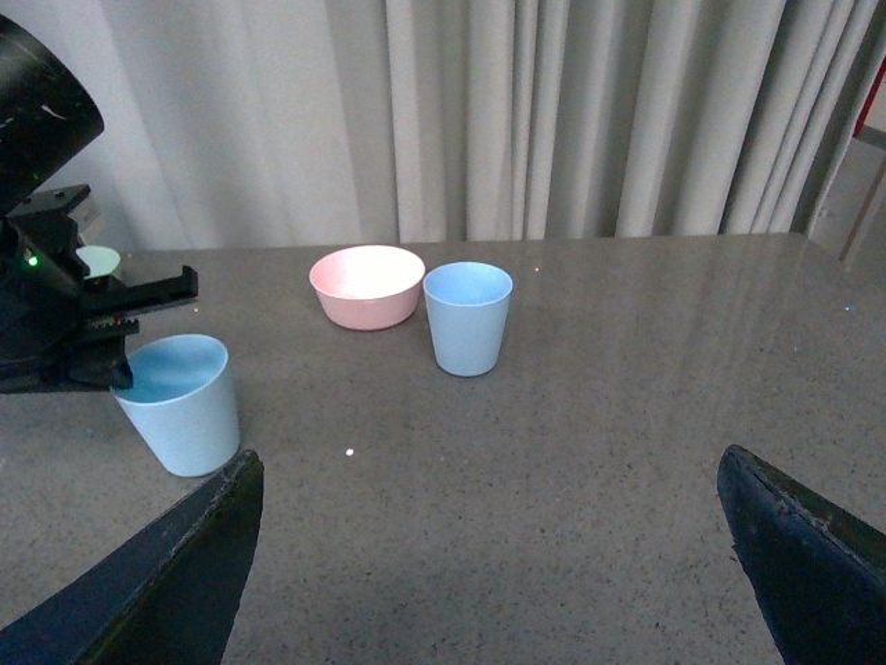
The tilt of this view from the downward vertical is 58°.
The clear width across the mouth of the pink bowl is 11.9 cm.
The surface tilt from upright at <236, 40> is 5°.
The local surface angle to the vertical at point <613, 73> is 2°.
